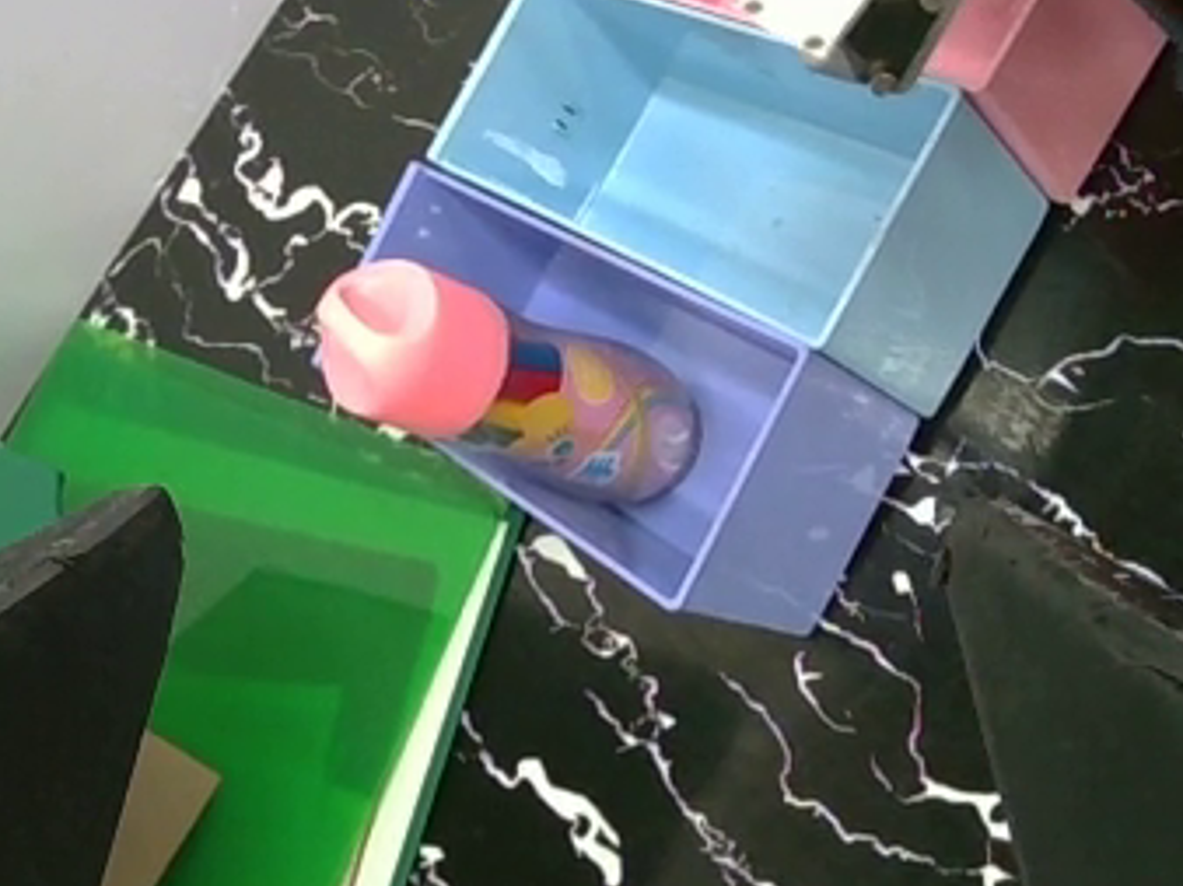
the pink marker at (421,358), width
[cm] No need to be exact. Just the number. 4
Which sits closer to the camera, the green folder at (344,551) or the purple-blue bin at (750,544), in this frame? purple-blue bin
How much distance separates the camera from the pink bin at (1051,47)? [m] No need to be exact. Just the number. 0.34
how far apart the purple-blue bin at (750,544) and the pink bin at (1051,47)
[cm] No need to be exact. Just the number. 15
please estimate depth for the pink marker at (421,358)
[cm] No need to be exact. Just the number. 34
